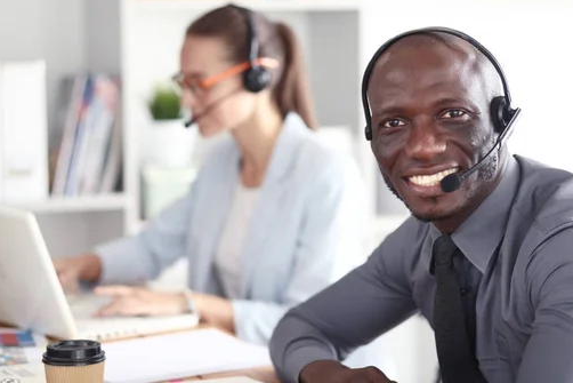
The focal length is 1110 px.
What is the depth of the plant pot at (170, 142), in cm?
325.0
